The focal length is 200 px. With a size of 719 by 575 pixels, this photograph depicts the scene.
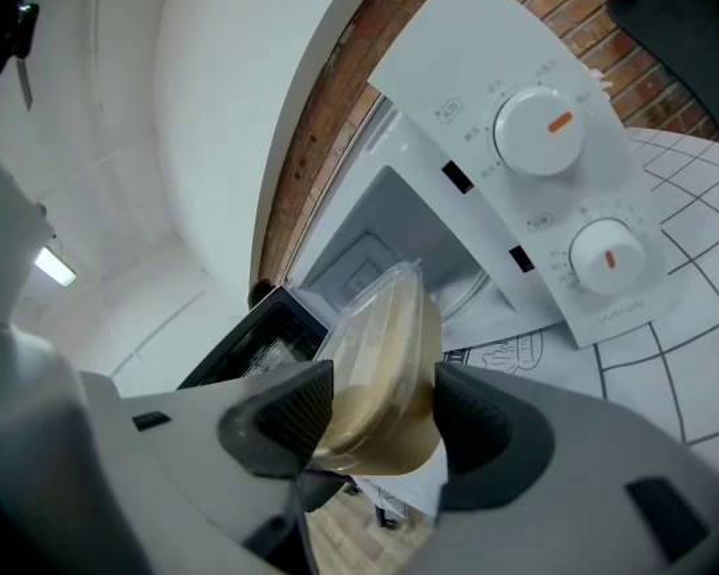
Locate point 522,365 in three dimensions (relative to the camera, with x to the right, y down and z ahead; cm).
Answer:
(16.1, 8.3, 15.9)

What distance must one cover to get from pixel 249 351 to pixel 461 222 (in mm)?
354

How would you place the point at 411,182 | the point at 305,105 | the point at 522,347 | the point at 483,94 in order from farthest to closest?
the point at 305,105, the point at 522,347, the point at 411,182, the point at 483,94

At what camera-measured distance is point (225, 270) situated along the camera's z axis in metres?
1.860

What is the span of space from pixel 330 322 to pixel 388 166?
0.297 meters

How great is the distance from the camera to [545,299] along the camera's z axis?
0.412ft

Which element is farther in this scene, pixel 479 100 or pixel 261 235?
pixel 261 235

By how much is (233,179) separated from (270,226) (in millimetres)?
369

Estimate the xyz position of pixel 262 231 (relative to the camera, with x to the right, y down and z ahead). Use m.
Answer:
(-0.579, -0.319, 1.109)

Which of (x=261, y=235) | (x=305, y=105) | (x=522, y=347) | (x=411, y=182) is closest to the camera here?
(x=411, y=182)

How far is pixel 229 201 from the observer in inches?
37.61

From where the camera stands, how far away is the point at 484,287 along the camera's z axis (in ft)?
0.711

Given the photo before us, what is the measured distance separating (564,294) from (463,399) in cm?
9.5

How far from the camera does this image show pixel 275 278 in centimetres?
162.6

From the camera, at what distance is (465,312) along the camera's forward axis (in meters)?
0.219

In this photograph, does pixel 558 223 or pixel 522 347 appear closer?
pixel 558 223

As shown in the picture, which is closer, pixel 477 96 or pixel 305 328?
pixel 477 96

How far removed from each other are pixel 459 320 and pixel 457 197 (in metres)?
0.155

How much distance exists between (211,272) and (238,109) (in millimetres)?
2426

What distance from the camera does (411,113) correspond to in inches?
3.06

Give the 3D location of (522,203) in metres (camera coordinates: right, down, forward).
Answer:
(0.082, -0.041, 0.077)

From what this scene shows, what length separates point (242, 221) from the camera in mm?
1012

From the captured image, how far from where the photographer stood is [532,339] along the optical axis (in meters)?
0.162
